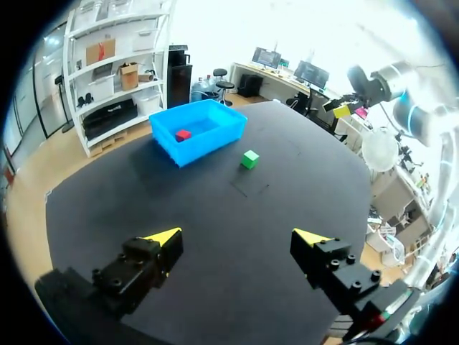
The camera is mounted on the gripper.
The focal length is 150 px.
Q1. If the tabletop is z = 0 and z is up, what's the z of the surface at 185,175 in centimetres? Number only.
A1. 0.0

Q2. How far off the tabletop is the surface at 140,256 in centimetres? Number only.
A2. 17.0

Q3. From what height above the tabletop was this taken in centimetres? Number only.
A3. 25.4

